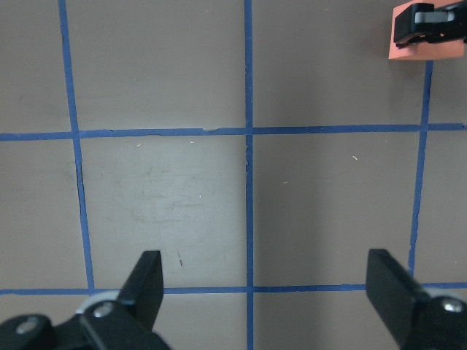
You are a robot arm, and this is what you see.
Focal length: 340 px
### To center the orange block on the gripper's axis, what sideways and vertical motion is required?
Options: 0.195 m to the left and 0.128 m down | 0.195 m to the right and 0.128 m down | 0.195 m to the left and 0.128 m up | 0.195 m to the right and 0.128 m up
0.195 m to the right and 0.128 m up

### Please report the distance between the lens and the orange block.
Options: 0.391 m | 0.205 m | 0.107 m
0.391 m

